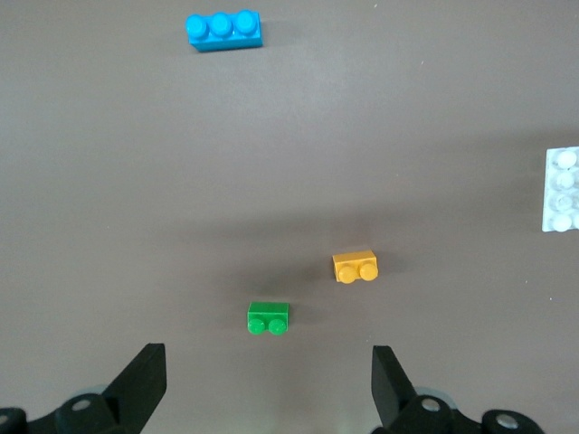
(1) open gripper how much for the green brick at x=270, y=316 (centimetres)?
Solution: Probably around 4.3 cm.
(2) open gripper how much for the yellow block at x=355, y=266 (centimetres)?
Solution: Probably around 4.1 cm.
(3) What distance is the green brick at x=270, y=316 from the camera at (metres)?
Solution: Its depth is about 0.541 m.
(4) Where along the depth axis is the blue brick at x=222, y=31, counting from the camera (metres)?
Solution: Maybe 0.442 m.
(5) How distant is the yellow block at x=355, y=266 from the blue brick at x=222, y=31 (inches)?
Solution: They're about 14.4 in apart.
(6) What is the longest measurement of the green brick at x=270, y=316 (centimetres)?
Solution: That's around 6.3 cm.
